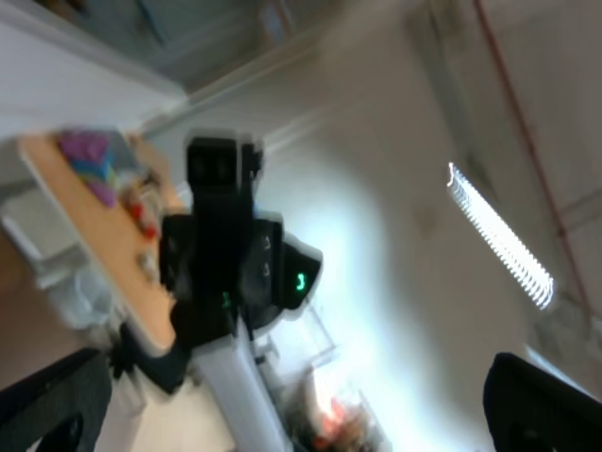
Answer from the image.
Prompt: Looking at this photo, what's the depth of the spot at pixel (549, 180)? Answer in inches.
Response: 98.2 in

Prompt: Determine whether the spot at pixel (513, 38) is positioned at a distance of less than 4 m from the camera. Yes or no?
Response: yes

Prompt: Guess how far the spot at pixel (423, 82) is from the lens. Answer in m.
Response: 2.810 m

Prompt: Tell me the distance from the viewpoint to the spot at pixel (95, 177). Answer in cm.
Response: 138.5 cm

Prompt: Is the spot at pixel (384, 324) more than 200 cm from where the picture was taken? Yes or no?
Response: yes

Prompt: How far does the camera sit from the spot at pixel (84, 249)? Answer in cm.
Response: 120.2 cm

